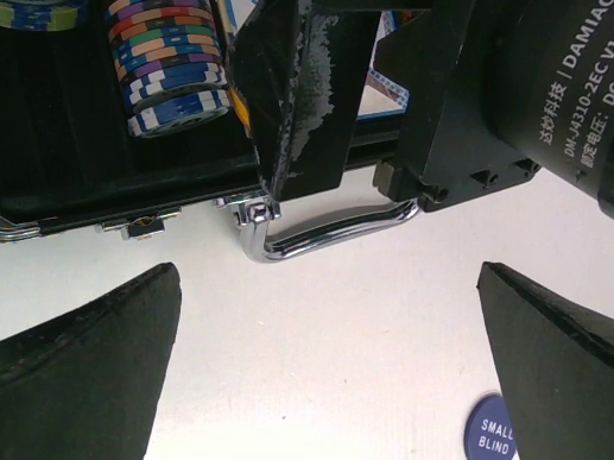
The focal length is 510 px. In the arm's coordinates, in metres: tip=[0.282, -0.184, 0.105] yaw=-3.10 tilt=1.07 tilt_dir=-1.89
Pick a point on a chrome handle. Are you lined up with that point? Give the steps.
Chrome handle: pixel (334, 231)
Spot straight below the gripper: (214, 268)
Offset right in the image: about 0.061 m
Offset up in the image: about 0.017 m
Image right, in the arm's axes = (cos(yaw), sin(yaw)) = (cos(-3.10), sin(-3.10)) = (-0.999, -0.042)
Image up, in the arm's axes = (-sin(yaw), cos(yaw)) = (0.042, -0.999)
Move = offset right * image right + offset up * image up = 0.061 * (-0.999, -0.042) + 0.017 * (0.042, -0.999) = (-0.060, -0.020) m
Target = tip + move = (0.282, -0.184) + (-0.060, -0.020) = (0.222, -0.204) m
Distance to move = sqrt((-0.060)^2 + (-0.020)^2) = 0.063 m
Lined up (within 0.02 m)? 0.063 >= 0.02, so no
